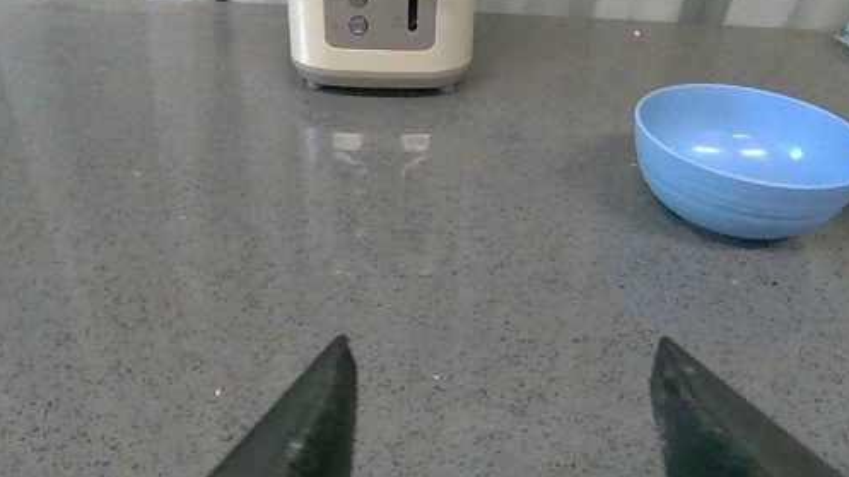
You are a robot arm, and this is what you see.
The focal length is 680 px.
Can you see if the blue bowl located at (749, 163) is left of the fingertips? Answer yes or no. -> No
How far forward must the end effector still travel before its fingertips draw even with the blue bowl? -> 345 mm
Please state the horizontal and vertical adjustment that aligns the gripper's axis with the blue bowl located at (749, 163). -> 210 mm right, 133 mm down
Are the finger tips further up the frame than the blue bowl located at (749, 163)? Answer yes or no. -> No
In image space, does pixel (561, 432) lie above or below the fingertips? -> Below
